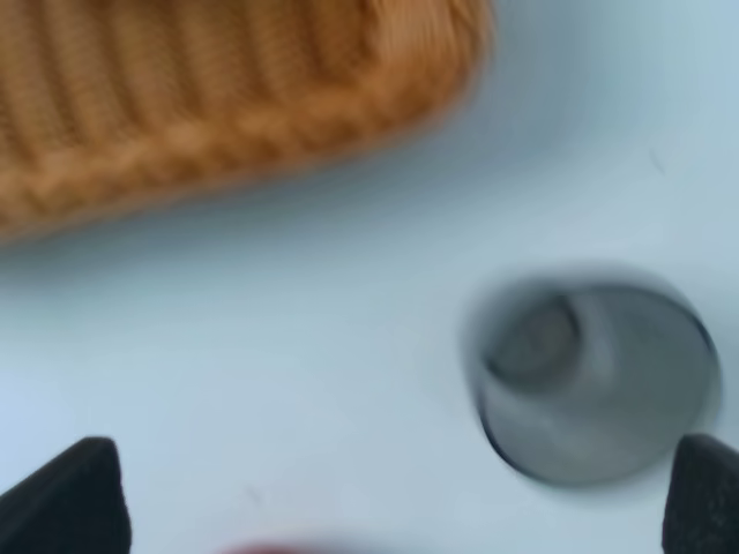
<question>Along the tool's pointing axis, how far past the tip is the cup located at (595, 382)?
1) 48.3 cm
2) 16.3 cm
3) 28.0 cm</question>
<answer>2) 16.3 cm</answer>
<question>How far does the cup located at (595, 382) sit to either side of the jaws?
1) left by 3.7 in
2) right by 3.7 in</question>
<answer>2) right by 3.7 in</answer>
